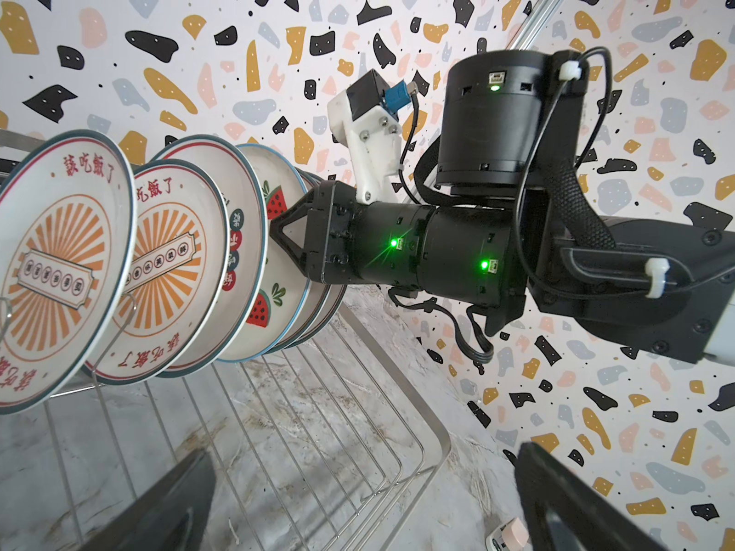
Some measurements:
The range from the camera to pixel x=53, y=271 is 21 centimeters.
The distance from the camera to pixel x=401, y=323 is 70 centimeters.
Pixel x=190, y=196 sits 27 centimeters from the camera.
